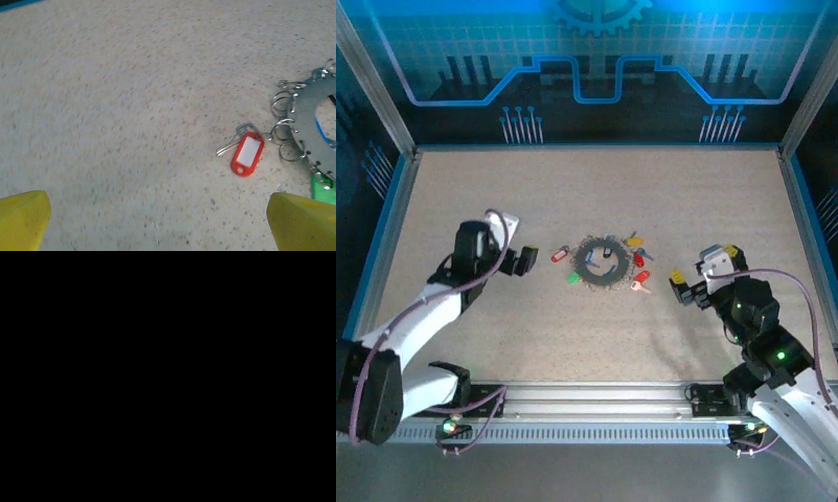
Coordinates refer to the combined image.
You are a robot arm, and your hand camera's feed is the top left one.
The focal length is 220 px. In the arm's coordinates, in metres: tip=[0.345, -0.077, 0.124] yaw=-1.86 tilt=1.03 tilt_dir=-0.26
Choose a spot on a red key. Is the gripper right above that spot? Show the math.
Red key: at (247, 153)
Where the gripper would land: (164, 231)
Offset right in the image ≈ 0.084 m
Offset up in the image ≈ 0.071 m
Image right, in the arm's axes = (cos(yaw), sin(yaw)) = (cos(-1.86), sin(-1.86)) = (-0.285, -0.958)
Image up, in the arm's axes = (-sin(yaw), cos(yaw)) = (0.958, -0.285)
Move = offset right × image right + offset up × image up = 0.084 × (-0.285, -0.958) + 0.071 × (0.958, -0.285) = (0.044, -0.101) m
Goal = tip + move = (0.345, -0.077) + (0.044, -0.101) = (0.389, -0.178) m
Distance to move = √(0.044² + (-0.101)²) = 0.110 m
Lined up (within 0.02 m)? 0.110 ≥ 0.02, so no
